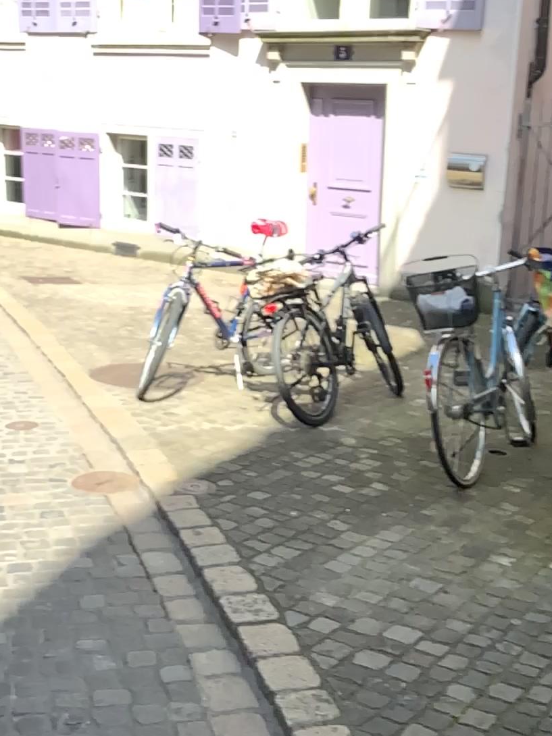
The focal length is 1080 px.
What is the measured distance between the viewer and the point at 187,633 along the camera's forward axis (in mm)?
3423

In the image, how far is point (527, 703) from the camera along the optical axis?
3.04 metres

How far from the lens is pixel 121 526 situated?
14.1ft

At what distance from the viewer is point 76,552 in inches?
159

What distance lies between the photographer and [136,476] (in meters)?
4.88

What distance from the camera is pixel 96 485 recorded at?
4742 millimetres

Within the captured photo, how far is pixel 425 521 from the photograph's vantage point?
447cm

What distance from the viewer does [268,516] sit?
4417mm

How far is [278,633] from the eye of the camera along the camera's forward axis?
342cm
